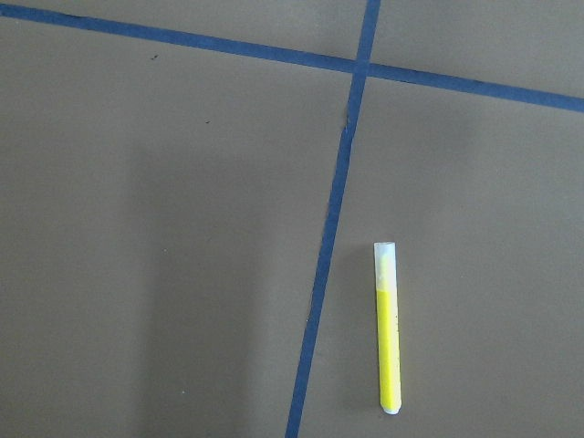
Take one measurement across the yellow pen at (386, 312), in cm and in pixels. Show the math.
Real size: about 13.2 cm
Edge pixels: (384, 243), (391, 413)
Size in the image = sqrt((391 - 384)^2 + (413 - 243)^2) = 170 px
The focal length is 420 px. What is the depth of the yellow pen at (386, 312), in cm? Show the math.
Depth = focal length * real size / size in the image = 420 * 13.2 / 170 = 32.6 cm
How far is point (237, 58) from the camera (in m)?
0.326
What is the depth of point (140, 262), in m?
0.339
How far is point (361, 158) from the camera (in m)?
0.326
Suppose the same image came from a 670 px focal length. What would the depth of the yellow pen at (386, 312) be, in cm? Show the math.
Depth = focal length * real size / size in the image = 670 * 13.2 / 170 = 52.0 cm
